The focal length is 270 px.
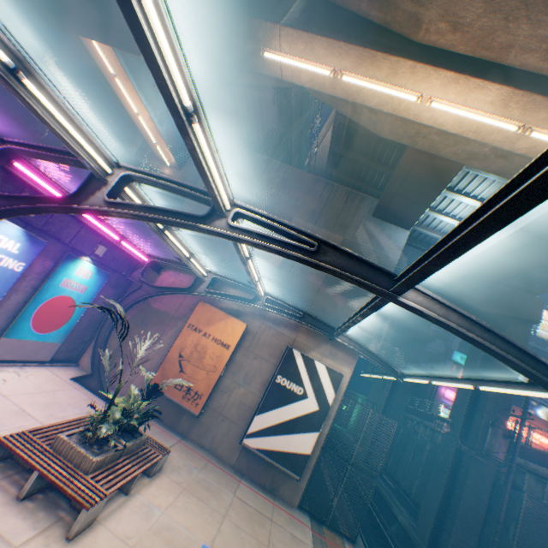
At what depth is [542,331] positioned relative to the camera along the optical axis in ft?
116

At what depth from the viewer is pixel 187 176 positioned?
21.2 metres

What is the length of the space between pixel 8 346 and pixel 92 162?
860 cm

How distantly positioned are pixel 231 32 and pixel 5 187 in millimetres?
7931

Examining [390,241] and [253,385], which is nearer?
[253,385]

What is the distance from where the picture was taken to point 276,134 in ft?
51.5

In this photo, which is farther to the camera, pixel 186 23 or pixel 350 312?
pixel 350 312

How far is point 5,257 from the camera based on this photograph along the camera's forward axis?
27.8 ft

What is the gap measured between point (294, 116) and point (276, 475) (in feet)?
54.7

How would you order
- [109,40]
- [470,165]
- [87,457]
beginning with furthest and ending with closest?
1. [109,40]
2. [470,165]
3. [87,457]

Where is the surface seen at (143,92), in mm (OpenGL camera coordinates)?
(-7476, 10368, -15688)

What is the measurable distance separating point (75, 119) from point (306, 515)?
14.7 meters

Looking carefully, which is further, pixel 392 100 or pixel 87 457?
pixel 392 100

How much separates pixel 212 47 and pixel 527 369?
11.6 meters

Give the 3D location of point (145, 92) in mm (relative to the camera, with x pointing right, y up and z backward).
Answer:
(-7415, 10469, -15766)

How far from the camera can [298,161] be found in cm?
1783

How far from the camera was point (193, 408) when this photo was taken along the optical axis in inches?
463

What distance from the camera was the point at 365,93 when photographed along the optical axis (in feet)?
25.7

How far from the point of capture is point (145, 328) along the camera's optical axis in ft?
45.6

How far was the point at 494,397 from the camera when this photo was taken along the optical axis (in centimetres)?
1575

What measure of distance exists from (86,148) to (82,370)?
1198 cm

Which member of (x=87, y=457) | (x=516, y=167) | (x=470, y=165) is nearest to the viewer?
(x=87, y=457)

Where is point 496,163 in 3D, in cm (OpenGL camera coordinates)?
(684, 341, -844)
